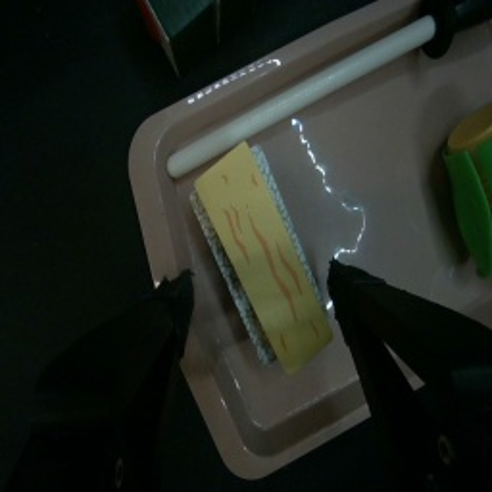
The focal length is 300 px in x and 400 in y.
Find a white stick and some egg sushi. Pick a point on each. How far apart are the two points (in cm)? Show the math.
White stick: at (308, 91), depth: about 14.2 cm
Egg sushi: at (266, 262), depth: about 12.4 cm
Gap in the image plane: about 6.3 cm
Depth gap = 14.2 - 12.4 = 1.8 cm
Total distance = sqrt(gap in the image plane^2 + depth gap^2) = sqrt(6.3^2 + 1.8^2) = 6.6 cm
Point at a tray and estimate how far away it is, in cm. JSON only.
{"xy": [164, 145], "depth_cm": 14.0}
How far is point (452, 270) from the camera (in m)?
0.167
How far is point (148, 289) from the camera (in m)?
0.150
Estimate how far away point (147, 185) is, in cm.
13.8
